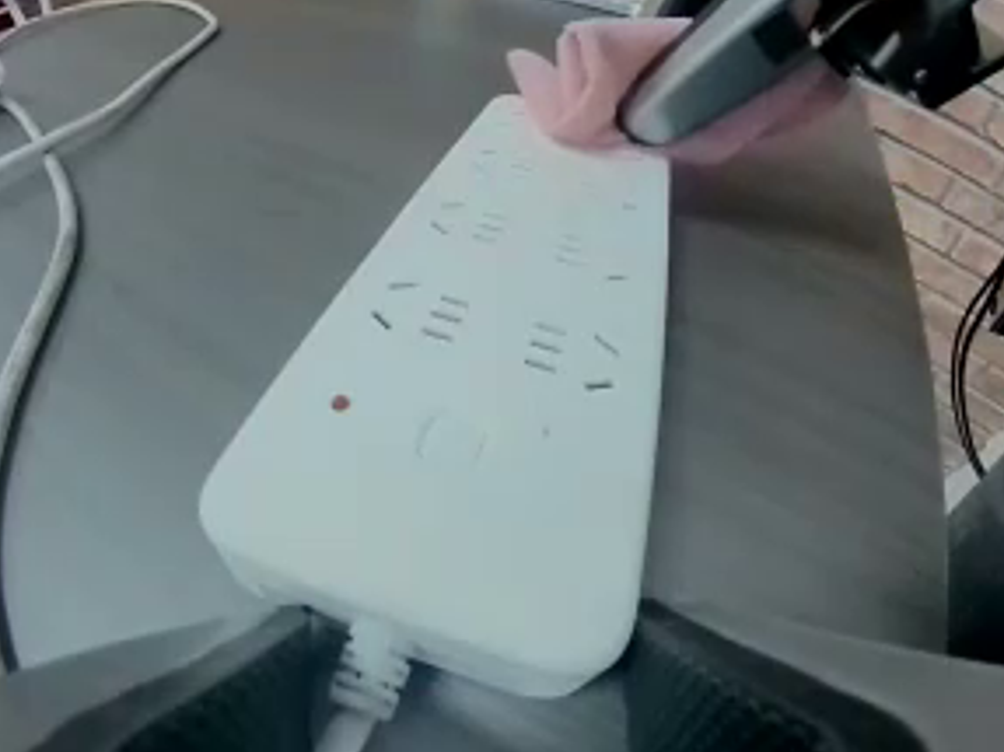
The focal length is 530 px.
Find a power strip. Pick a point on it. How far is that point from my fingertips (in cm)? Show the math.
Where the fingertips would meet: at (507, 595), depth: about 11.0 cm
Power strip: at (474, 382), depth: about 11.7 cm
Forward = object depth - fingertip depth = 11.7 - 11.0 = 0.7 cm
Right of the fingertips: about -0.7 cm
Down from the fingertips: about -4.7 cm
Straight-line distance = sqrt(forward^2 + right^2 + down^2) = sqrt(0.7^2 + (-0.7)^2 + (-4.7)^2) = 4.8 cm
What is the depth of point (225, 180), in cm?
22.0
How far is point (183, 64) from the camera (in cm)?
32.1
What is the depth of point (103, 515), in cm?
11.5
